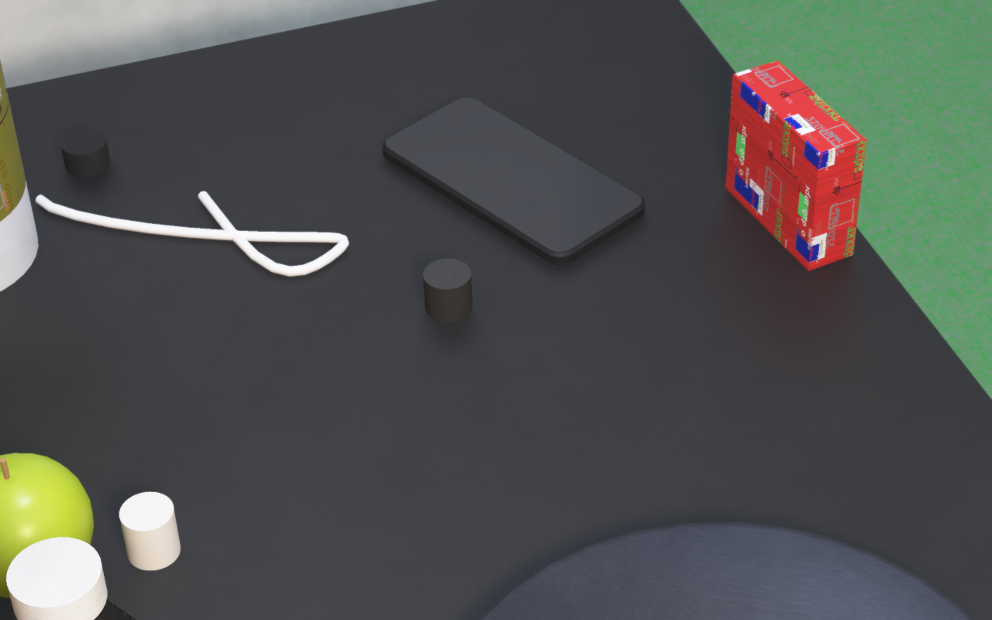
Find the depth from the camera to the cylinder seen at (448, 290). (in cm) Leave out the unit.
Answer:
102
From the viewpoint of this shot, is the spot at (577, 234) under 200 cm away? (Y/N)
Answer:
Y
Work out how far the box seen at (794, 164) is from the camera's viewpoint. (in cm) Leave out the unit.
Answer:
104
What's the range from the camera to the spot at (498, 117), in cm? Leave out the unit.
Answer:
116
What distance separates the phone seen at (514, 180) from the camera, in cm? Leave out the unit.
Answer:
111
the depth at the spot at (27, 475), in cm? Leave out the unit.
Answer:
88
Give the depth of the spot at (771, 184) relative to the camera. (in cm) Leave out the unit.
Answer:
107
